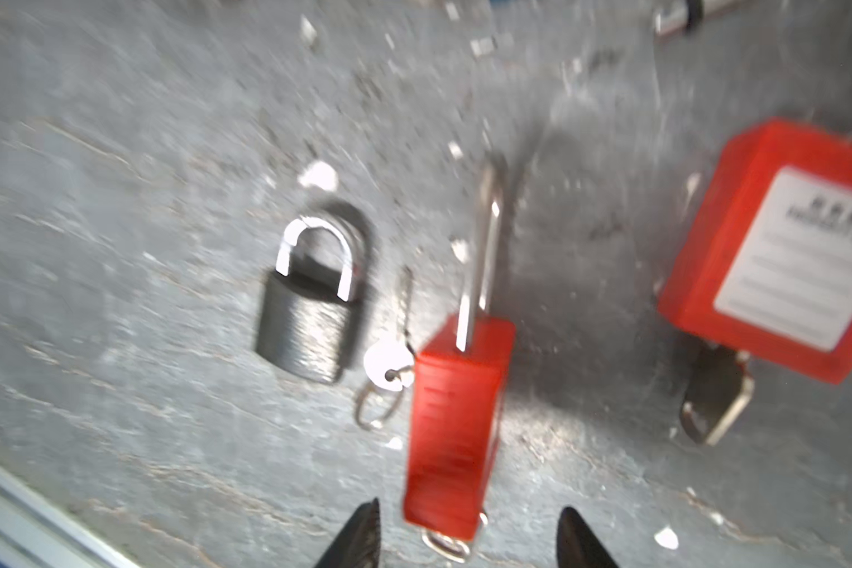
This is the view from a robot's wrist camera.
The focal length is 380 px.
Would it be wrong to deny that the black padlock located at (306, 311) is to the right of the red padlock located at (463, 365), from the camera's perspective?
no
If objects are stored in an array ordered by image column, with index 0 at the left, which gets the last index: the red padlock located at (463, 365) or the black padlock located at (306, 311)?
the red padlock
